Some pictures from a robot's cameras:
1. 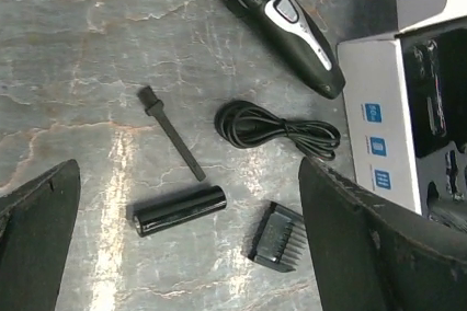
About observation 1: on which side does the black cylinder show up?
left
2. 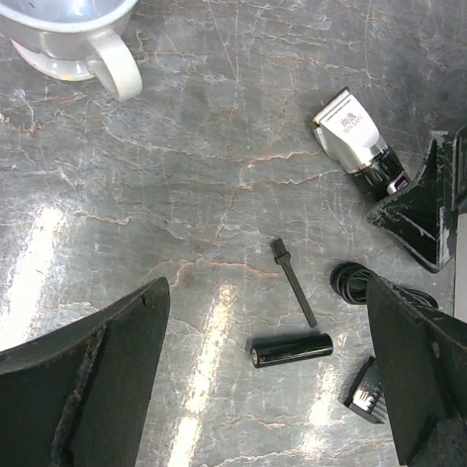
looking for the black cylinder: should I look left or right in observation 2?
right
